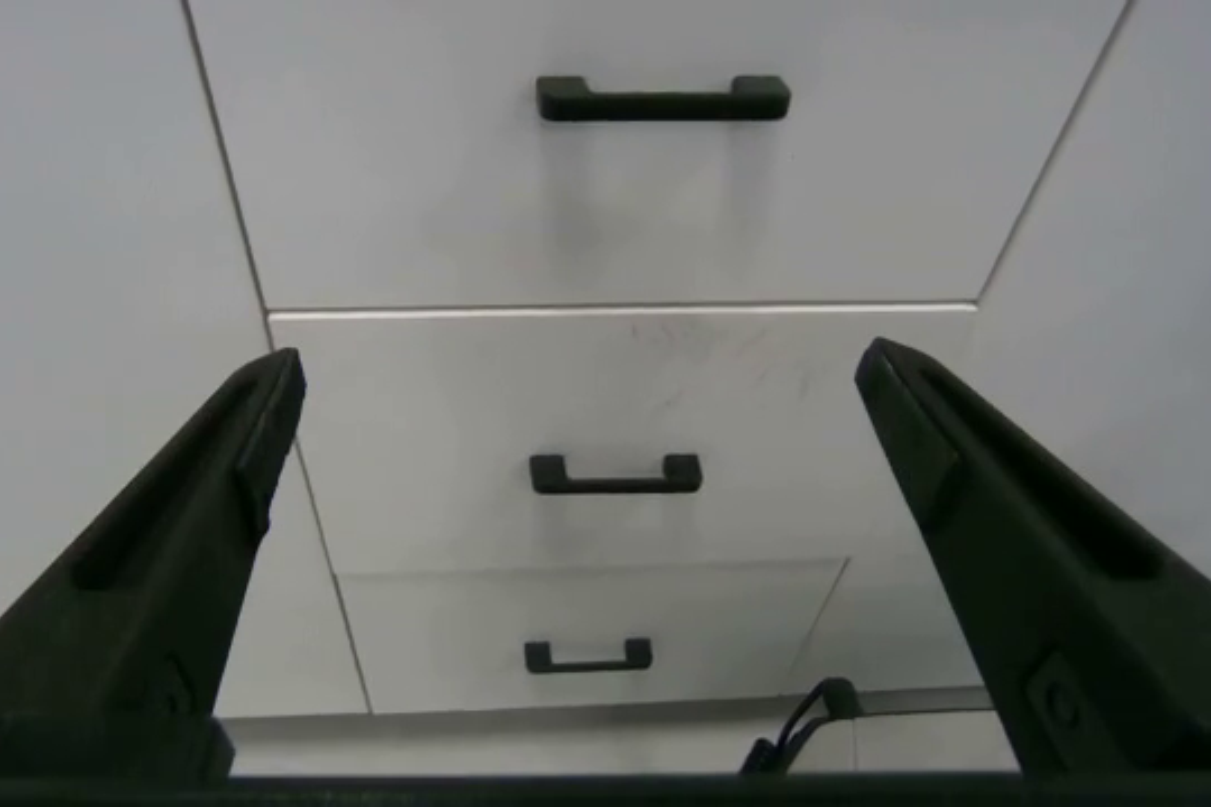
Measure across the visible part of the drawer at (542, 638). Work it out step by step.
Actual span ≈ 33.9 cm
Opposite edges: (357, 645), (807, 630)
Span in pixels = sqrt((807 - 357)^2 + (645 - 630)^2) = 450 px
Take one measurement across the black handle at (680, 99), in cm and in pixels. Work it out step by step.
Actual span ≈ 9.8 cm
Opposite edges: (539, 99), (790, 99)
Span in pixels = 790 - 539 = 251 px
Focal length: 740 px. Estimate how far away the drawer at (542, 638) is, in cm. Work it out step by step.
Depth = focal length * actual span / span in pixels = 740 * 33.9 / 450 = 55.7 cm
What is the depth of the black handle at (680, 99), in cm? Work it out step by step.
Depth = focal length * actual span / span in pixels = 740 * 9.8 / 251 = 28.9 cm
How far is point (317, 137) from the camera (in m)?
0.293
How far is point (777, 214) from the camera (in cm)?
33.6
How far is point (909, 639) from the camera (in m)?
0.579
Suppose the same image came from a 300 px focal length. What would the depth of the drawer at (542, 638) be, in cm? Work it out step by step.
Depth = focal length * actual span / span in pixels = 300 * 33.9 / 450 = 22.6 cm
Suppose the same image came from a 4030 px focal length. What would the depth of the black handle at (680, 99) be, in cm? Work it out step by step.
Depth = focal length * actual span / span in pixels = 4030 * 9.8 / 251 = 157.3 cm
